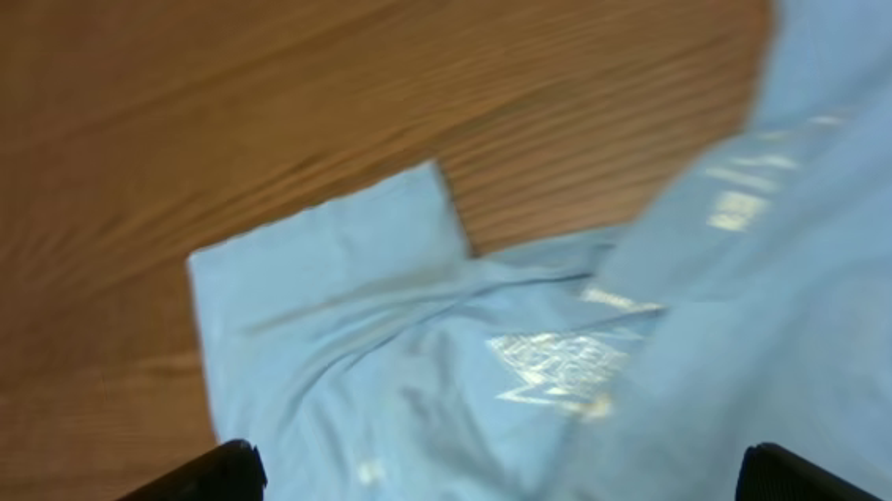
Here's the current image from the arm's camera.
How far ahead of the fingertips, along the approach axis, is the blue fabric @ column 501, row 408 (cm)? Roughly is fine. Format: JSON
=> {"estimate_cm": 16}
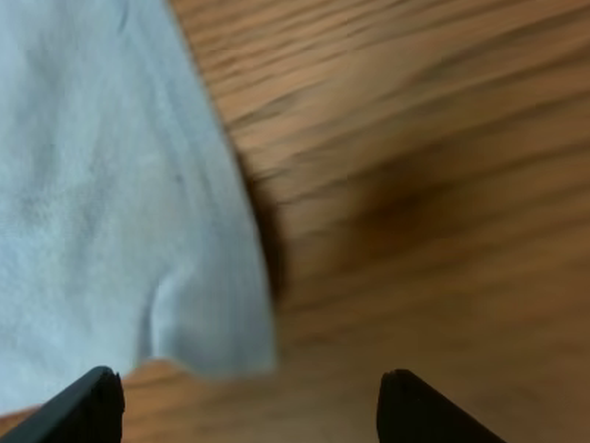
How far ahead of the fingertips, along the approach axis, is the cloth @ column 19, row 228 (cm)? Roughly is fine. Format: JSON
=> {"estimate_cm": 10}
